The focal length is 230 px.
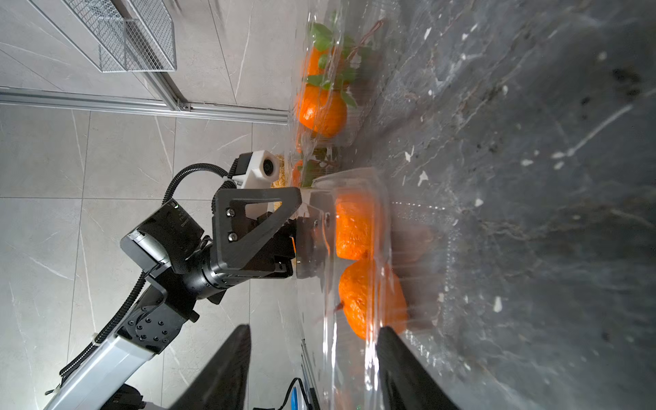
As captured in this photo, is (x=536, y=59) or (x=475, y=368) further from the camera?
(x=475, y=368)

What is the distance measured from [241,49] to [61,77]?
535 mm

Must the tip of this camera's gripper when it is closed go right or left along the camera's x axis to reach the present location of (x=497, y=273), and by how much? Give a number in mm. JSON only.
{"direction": "right", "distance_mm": 83}

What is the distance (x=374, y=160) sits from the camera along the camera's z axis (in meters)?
0.231

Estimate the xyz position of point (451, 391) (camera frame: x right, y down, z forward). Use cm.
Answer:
(7.8, 9.9, 13.1)

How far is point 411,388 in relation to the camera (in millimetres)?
69

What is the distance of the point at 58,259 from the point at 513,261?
1044mm

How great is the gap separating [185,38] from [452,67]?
1.967 ft

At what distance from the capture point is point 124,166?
2.422ft

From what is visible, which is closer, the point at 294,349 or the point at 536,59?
the point at 536,59

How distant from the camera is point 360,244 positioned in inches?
7.48

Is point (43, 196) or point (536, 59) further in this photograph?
point (43, 196)

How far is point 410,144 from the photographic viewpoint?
0.561 feet

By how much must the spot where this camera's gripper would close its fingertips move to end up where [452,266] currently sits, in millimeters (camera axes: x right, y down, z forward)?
(78, -18, 36)

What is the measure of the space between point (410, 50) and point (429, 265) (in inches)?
5.72

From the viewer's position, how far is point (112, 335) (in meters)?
0.258

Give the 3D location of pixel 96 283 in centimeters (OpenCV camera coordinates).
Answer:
(-66.3, 22.0, 69.3)

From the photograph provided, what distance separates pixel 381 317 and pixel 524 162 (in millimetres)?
124

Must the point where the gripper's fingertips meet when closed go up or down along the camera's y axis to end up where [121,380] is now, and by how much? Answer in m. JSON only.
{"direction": "down", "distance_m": 0.145}

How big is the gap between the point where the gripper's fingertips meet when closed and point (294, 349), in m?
0.761

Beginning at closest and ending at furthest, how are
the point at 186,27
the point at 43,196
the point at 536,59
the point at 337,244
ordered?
the point at 536,59 < the point at 337,244 < the point at 186,27 < the point at 43,196

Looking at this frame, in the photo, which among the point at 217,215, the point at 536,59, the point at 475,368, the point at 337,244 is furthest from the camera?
the point at 337,244

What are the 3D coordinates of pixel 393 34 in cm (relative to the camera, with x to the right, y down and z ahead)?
(6.5, -13.5, 19.4)

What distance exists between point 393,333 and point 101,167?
38.18 inches

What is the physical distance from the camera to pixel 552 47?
84 millimetres

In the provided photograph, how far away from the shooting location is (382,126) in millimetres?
213

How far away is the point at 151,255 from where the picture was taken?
0.755 ft
